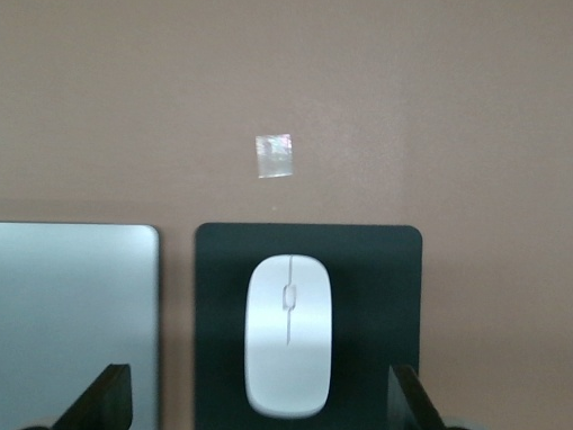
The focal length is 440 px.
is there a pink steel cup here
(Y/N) N
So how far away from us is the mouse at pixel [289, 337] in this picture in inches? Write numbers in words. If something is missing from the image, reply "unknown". twelve inches
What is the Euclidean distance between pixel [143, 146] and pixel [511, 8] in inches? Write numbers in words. eleven inches
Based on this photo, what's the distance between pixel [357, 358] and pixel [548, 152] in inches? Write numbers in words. eight inches
